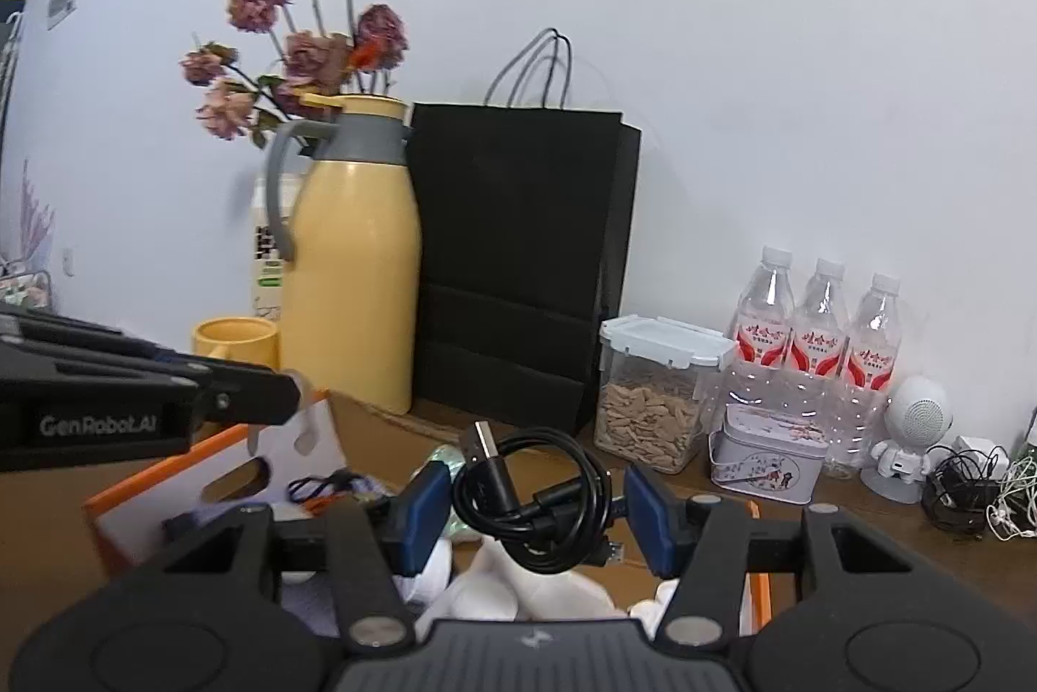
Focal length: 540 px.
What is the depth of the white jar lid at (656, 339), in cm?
50.7
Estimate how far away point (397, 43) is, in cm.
46.0
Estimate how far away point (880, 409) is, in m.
0.493
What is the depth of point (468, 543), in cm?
34.0
